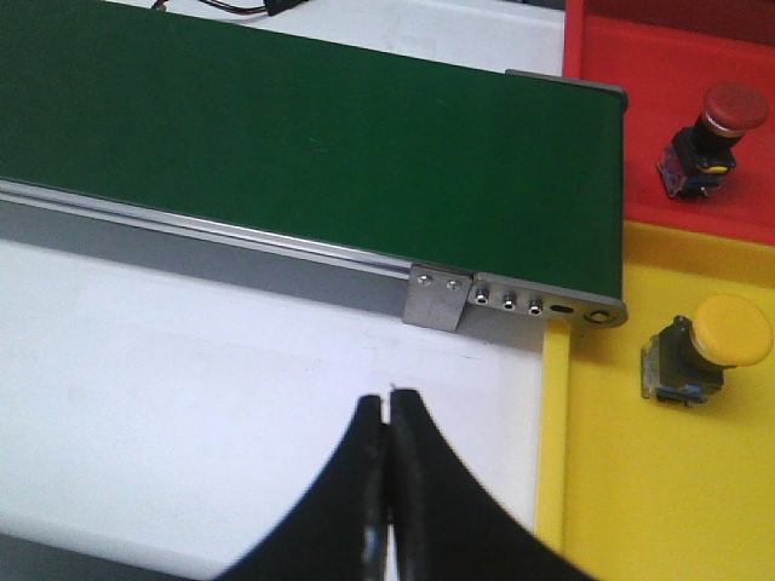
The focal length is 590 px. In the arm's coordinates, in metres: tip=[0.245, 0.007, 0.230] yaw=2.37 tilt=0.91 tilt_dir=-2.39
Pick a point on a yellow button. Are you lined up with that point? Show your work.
Yellow button: pixel (730, 329)
Where the gripper would land if lowered vertically: (375, 567)
Error right in the image ~ 0.172 m
Error up in the image ~ 0.096 m
Image right, in the arm's axes = (cos(yaw), sin(yaw)) = (cos(2.37), sin(2.37)) = (-0.717, 0.697)
Image up, in the arm's axes = (-sin(yaw), cos(yaw)) = (-0.697, -0.717)
Move = error right * image right + error up * image up = 0.172 * (-0.717, 0.697) + 0.096 * (-0.697, -0.717) = (-0.190, 0.051) m
New position = tip + move = (0.245, 0.007) + (-0.190, 0.051) = (0.055, 0.058) m
Distance to move = sqrt((-0.190)**2 + 0.051**2) = 0.197 m
Lined up (within 0.02 m)? 0.197 >= 0.02, so no
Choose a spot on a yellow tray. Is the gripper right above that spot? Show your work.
Yellow tray: pixel (669, 483)
Where the gripper would land if lowered vertically: (375, 567)
Error right in the image ~ 0.160 m
Error up in the image ~ 0.040 m
Image right, in the arm's axes = (cos(yaw), sin(yaw)) = (cos(2.37), sin(2.37)) = (-0.717, 0.697)
Image up, in the arm's axes = (-sin(yaw), cos(yaw)) = (-0.697, -0.717)
Move = error right * image right + error up * image up = 0.160 * (-0.717, 0.697) + 0.040 * (-0.697, -0.717) = (-0.143, 0.083) m
New position = tip + move = (0.245, 0.007) + (-0.143, 0.083) = (0.102, 0.090) m
Distance to move = sqrt((-0.143)**2 + 0.083**2) = 0.165 m
Lined up (within 0.02 m)? 0.165 >= 0.02, so no
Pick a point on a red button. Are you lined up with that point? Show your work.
Red button: pixel (735, 105)
Where the gripper would land if lowered vertically: (375, 567)
Error right in the image ~ 0.219 m
Error up in the image ~ 0.245 m
Image right, in the arm's axes = (cos(yaw), sin(yaw)) = (cos(2.37), sin(2.37)) = (-0.717, 0.697)
Image up, in the arm's axes = (-sin(yaw), cos(yaw)) = (-0.697, -0.717)
Move = error right * image right + error up * image up = 0.219 * (-0.717, 0.697) + 0.245 * (-0.697, -0.717) = (-0.328, -0.023) m
New position = tip + move = (0.245, 0.007) + (-0.328, -0.023) = (-0.083, -0.016) m
Distance to move = sqrt((-0.328)**2 + (-0.023)**2) = 0.329 m
Lined up (within 0.02 m)? 0.329 >= 0.02, so no
